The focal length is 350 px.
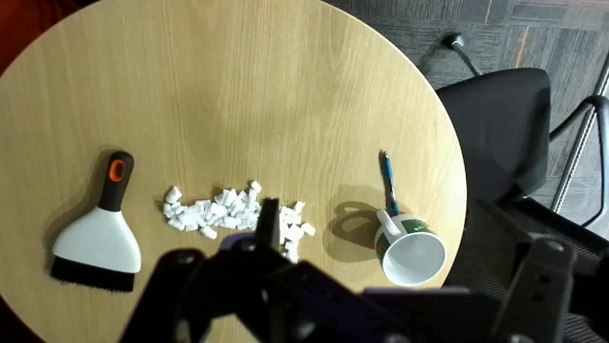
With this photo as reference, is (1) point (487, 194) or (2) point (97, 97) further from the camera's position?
(1) point (487, 194)

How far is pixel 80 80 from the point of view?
520 mm

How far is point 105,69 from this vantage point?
0.518 m

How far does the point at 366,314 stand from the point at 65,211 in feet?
2.230

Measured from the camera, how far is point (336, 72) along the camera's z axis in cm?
55.9

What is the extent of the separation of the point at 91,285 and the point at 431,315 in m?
0.712

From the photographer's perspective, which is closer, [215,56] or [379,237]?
[215,56]

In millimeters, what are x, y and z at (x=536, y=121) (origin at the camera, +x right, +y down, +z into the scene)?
(618, -137, 940)

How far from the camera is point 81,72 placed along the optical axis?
516mm

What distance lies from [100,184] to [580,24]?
1.666 m

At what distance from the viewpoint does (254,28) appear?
518mm

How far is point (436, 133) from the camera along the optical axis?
629mm

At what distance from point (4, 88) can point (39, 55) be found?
77mm

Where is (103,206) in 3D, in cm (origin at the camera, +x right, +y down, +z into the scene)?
(-33.8, 5.6, 57.7)

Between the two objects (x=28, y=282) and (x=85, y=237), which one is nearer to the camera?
(x=85, y=237)

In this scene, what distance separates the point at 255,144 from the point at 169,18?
22.3 cm

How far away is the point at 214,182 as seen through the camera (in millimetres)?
612

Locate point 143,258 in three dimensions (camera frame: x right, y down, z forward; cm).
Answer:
(-31.0, 16.2, 66.0)

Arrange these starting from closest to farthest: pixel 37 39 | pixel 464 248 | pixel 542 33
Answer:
pixel 37 39
pixel 464 248
pixel 542 33

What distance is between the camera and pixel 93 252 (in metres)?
0.607

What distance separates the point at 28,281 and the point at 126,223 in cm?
22.6

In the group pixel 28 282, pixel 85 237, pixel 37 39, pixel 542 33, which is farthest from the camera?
pixel 542 33

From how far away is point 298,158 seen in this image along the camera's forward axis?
2.010 ft
